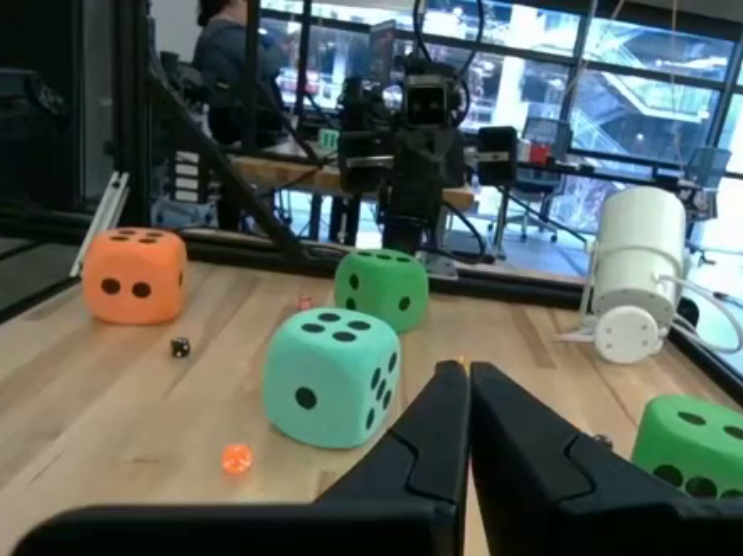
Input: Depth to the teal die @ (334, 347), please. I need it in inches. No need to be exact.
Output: Its depth is about 15 in.
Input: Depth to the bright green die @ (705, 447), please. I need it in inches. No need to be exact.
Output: Its depth is about 13 in.
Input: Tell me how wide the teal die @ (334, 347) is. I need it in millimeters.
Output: Just about 97 mm.
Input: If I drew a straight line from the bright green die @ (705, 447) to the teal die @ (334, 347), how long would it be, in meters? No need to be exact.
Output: They're about 0.24 m apart.
